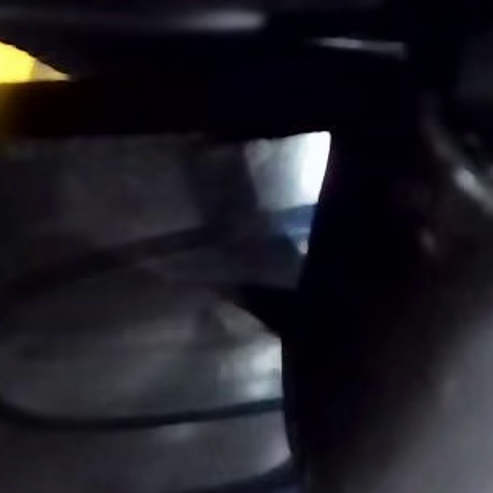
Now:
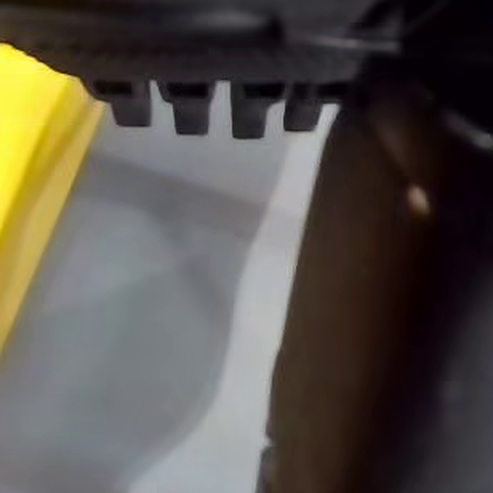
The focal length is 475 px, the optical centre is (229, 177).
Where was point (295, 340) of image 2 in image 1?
on the gripper
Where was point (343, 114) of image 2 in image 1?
on the gripper
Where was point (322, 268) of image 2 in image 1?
on the gripper
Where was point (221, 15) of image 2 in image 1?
on the gripper
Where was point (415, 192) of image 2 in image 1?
on the gripper
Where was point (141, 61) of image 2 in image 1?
on the gripper
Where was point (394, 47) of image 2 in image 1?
on the gripper
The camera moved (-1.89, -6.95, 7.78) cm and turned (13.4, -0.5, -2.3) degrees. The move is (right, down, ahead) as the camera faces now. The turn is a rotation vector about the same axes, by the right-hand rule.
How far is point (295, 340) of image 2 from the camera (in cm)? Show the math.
Match in image 1: it moves with the camera, so can't triangulate
Estimated depth: about 6.9 cm
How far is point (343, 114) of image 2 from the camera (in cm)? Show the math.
Match in image 1: it moves with the camera, so can't triangulate
Estimated depth: about 6.4 cm
